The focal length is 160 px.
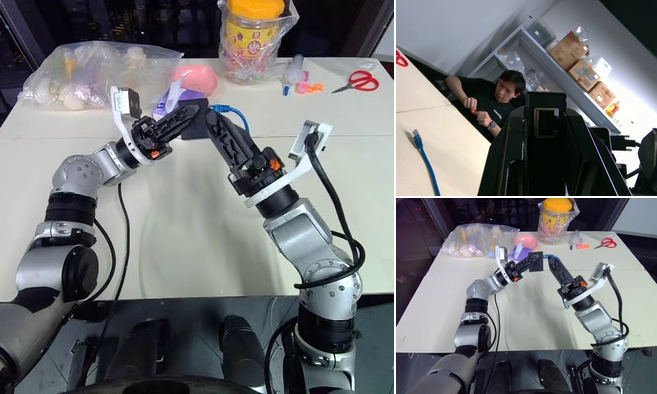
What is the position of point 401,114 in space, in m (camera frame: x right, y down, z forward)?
(-0.279, 0.034, 0.352)

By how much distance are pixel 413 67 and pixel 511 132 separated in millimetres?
755

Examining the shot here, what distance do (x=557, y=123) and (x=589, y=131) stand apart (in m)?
0.017

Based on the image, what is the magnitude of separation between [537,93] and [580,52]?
1.523 meters

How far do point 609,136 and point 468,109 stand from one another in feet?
2.749

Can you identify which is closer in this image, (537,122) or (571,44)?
(537,122)

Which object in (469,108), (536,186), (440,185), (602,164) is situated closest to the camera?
(602,164)

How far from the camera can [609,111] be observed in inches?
64.54

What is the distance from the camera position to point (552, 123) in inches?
3.34

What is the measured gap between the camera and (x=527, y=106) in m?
0.089

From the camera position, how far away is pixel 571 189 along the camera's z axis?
0.069 m

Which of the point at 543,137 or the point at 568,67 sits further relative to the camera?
the point at 568,67

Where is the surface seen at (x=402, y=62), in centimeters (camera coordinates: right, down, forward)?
(-46.0, -13.6, 58.9)

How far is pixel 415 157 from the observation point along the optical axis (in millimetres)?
291

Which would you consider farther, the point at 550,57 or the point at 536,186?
the point at 550,57

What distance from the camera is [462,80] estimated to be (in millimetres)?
1020

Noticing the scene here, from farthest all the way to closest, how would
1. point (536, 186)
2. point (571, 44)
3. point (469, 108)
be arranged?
point (571, 44) → point (469, 108) → point (536, 186)

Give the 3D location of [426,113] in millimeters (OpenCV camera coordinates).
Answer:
(-283, 41, 450)

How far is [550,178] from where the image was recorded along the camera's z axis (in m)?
0.082

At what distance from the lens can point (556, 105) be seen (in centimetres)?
8.8

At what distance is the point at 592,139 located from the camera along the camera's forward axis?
0.222 ft

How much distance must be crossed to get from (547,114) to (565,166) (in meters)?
0.028

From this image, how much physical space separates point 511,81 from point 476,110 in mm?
280
